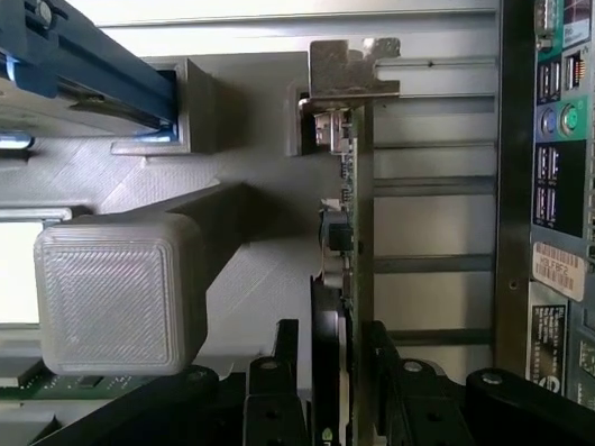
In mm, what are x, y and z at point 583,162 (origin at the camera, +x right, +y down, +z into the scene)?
(107, -23, 164)

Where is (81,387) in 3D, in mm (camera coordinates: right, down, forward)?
(-104, 79, 212)

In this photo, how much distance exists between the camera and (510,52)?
0.631 feet

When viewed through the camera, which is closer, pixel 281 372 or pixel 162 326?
pixel 162 326

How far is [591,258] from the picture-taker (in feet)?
0.53

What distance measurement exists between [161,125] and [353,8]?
11.1 centimetres

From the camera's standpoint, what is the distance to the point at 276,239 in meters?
0.22

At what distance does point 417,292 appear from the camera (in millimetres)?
229

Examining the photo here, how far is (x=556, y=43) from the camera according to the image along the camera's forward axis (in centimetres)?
17.7

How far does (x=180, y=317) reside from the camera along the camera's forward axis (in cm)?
8.0

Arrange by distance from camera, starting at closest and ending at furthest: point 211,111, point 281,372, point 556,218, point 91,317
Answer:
point 91,317 → point 281,372 → point 556,218 → point 211,111

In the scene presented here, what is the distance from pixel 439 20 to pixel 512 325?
15.1 centimetres

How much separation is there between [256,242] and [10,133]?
12.5cm

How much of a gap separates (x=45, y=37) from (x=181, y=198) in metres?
0.06

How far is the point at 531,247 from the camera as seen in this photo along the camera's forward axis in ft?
0.67

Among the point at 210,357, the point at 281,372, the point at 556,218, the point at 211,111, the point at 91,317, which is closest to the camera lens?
the point at 91,317

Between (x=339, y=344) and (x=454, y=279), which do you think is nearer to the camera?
(x=339, y=344)

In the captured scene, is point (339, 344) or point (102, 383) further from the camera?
point (102, 383)

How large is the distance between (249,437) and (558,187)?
16.4 cm

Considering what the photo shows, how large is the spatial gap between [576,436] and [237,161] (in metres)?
0.17

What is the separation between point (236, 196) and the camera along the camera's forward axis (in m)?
0.20

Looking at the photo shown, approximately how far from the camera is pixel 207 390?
98mm

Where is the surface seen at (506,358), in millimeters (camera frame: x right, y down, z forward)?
(101, 66, 215)
